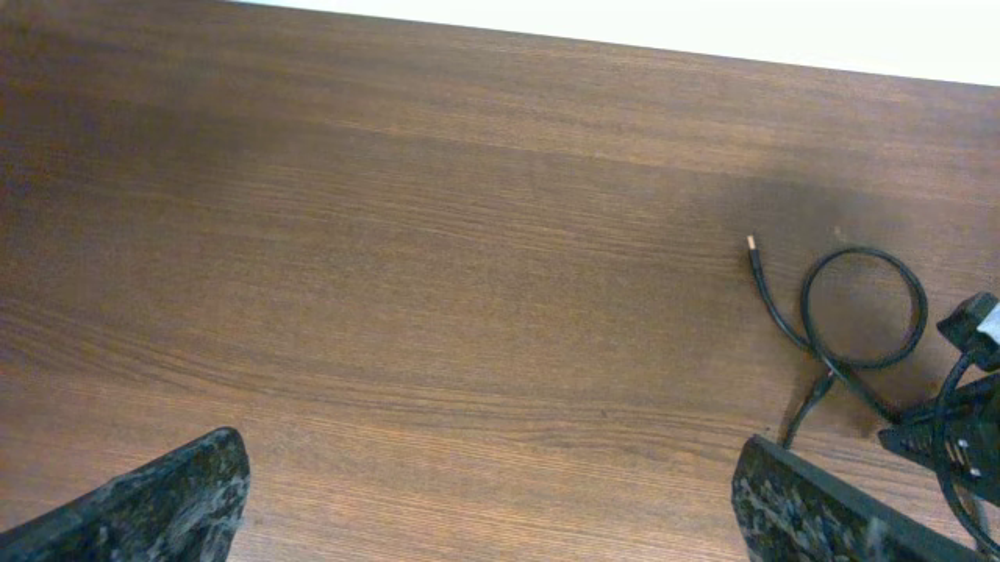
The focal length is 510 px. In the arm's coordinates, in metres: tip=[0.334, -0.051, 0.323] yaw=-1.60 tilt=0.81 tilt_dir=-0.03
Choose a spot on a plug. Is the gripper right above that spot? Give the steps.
Plug: at (971, 328)
Spot straight below the gripper: (499, 466)
Gap right in the image: about 0.302 m
Gap up in the image: about 0.083 m
Image right, in the arm's axes = (cos(yaw), sin(yaw)) = (cos(-1.60), sin(-1.60)) = (-0.029, -1.000)
Image up, in the arm's axes = (-sin(yaw), cos(yaw)) = (1.000, -0.029)
Move = gap right * image right + gap up * image up = 0.302 * (-0.029, -1.000) + 0.083 * (1.000, -0.029) = (0.074, -0.304) m
Target = tip + move = (0.334, -0.051) + (0.074, -0.304) = (0.408, -0.355) m
Length of the move = sqrt(0.074^2 + (-0.304)^2) = 0.313 m
Lined up (within 0.02 m)? 0.313 >= 0.02, so no
